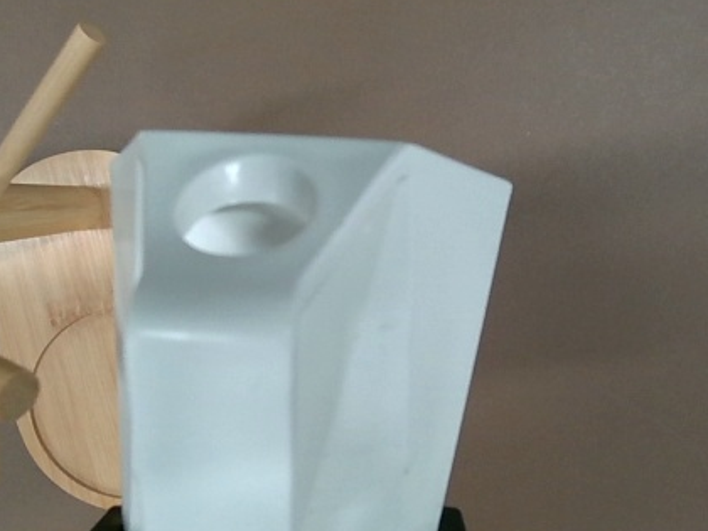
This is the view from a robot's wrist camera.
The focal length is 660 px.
(1) Does the point at (299, 204) appear deeper in the image than the point at (572, 59)? Yes or no?
Solution: No
(2) Check whether the distance from the camera to the white faceted cup @ (302, 408) is below 1.9 inches. Yes or no?
Solution: No
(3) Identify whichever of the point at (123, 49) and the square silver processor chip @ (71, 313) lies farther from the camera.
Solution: I can't find the square silver processor chip in this picture.
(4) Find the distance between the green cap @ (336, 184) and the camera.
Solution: I can't spot any green cap.
